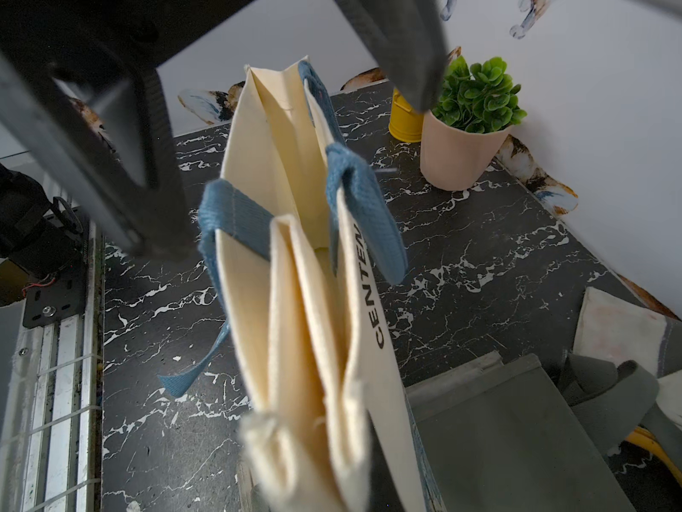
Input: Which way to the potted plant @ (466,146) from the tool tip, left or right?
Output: Right.
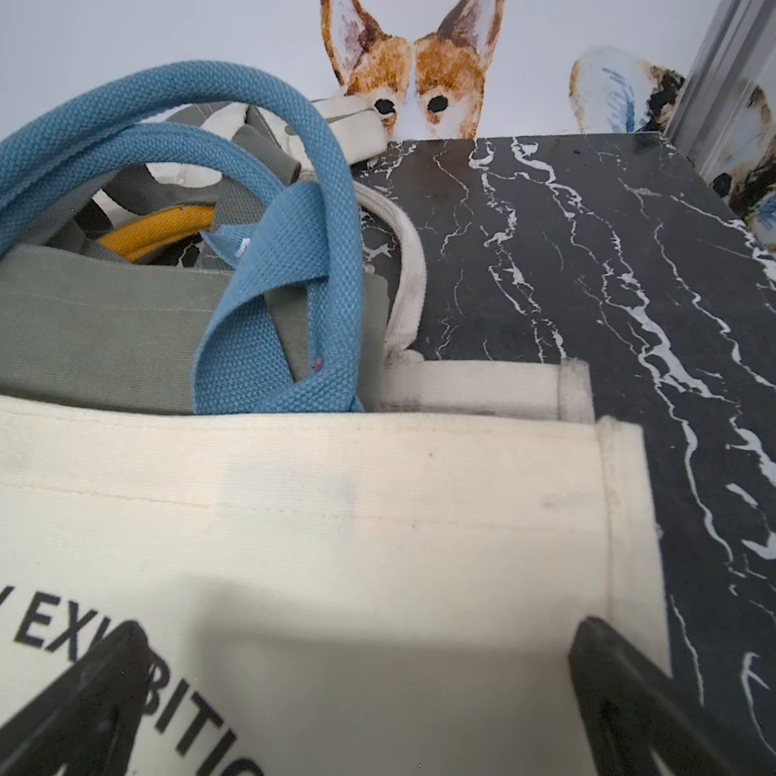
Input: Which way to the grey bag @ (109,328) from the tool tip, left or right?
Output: Left.
